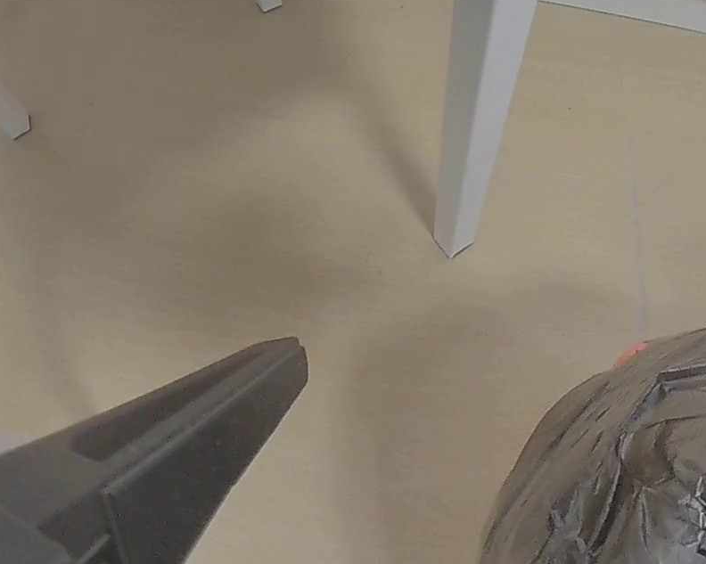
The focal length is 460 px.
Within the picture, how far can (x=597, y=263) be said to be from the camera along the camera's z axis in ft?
1.221

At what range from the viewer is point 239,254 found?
0.416 metres

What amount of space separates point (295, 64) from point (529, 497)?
0.460 m

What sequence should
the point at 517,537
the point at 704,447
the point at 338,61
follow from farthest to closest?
the point at 338,61
the point at 517,537
the point at 704,447

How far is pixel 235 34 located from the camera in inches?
19.65

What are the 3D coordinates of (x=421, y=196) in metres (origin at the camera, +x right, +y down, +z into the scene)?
(0.059, -0.075, 0.412)

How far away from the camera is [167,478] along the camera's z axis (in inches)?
2.91

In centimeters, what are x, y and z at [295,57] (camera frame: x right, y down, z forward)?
(-7.4, -23.7, 47.8)

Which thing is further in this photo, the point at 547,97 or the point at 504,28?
the point at 547,97

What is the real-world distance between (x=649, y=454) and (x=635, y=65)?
1.608ft

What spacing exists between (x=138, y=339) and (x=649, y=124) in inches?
21.00

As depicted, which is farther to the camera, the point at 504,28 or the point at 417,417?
the point at 417,417

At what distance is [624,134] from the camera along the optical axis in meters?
0.405

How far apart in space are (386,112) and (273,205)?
0.468 ft

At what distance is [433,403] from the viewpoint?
0.362 m

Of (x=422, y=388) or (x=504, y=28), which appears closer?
(x=504, y=28)

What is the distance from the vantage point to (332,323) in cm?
39.0

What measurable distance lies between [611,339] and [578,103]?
0.251 metres

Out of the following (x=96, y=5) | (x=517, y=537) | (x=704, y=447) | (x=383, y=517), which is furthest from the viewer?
(x=96, y=5)

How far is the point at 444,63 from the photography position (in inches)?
18.01

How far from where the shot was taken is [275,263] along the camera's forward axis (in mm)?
410

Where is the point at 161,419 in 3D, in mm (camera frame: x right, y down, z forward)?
(-31, 23, 79)

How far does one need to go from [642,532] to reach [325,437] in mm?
276
